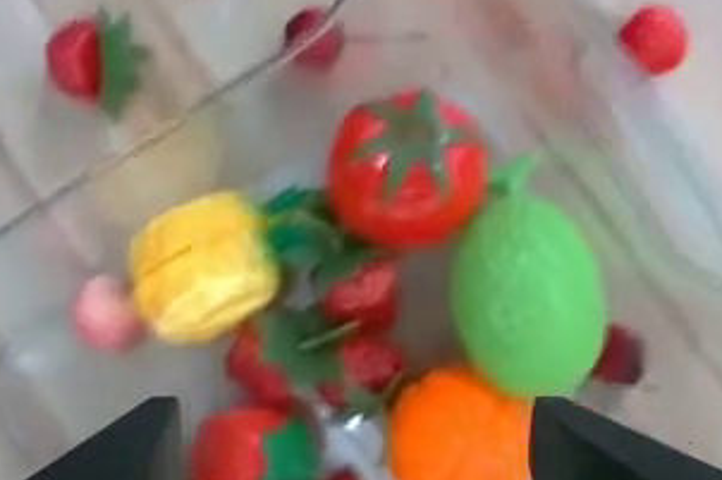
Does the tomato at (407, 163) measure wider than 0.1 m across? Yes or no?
No
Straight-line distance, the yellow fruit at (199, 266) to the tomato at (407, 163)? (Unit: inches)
3.1 in
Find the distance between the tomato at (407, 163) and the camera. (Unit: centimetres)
24.8 cm
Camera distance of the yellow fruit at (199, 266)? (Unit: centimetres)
26.6 cm
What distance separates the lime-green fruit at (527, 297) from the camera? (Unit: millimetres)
249 mm
